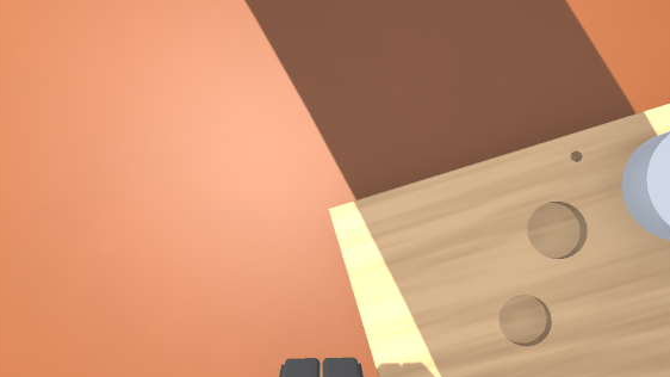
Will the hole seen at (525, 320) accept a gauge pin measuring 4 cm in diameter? Nope.
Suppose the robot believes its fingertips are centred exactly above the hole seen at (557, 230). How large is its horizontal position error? Approx. 9 cm.
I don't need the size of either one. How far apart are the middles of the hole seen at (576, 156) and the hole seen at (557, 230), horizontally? Approx. 3 cm.
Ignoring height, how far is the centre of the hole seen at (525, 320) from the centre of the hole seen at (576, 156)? Approx. 7 cm.
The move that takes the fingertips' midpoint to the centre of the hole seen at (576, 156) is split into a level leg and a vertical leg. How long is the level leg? Approx. 12 cm.
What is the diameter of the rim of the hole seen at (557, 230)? Approx. 2 cm.
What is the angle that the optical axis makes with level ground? Approx. 81°.
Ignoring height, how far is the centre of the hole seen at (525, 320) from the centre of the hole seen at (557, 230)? Approx. 4 cm.
